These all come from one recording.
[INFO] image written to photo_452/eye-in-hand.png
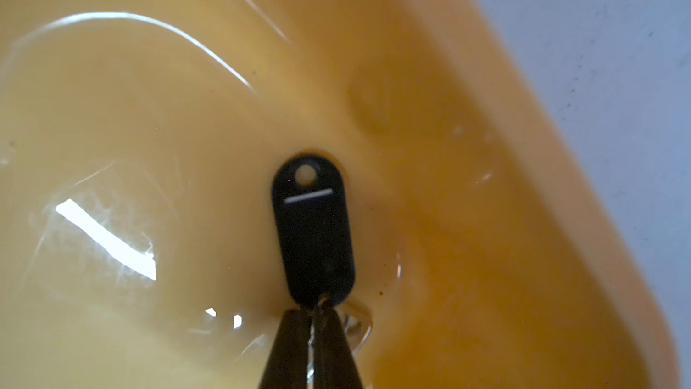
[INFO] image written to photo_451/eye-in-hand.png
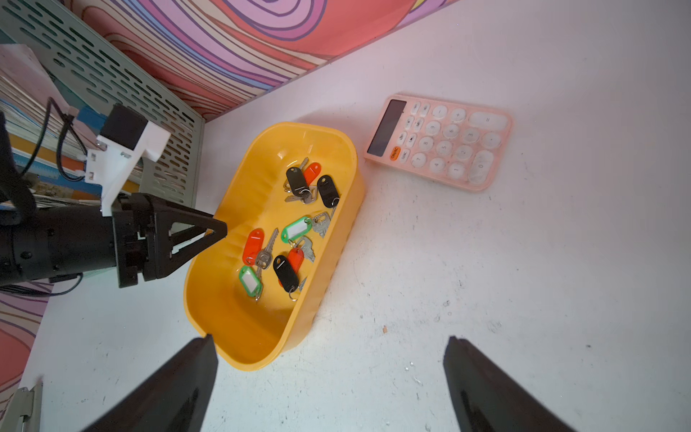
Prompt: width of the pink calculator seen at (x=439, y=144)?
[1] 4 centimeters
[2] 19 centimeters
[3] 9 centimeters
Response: 3

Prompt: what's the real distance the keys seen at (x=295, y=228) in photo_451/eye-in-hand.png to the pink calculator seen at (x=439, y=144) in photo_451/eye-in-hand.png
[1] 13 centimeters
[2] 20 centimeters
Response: 2

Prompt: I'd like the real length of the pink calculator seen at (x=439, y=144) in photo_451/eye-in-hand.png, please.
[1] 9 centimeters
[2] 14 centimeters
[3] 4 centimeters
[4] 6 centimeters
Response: 2

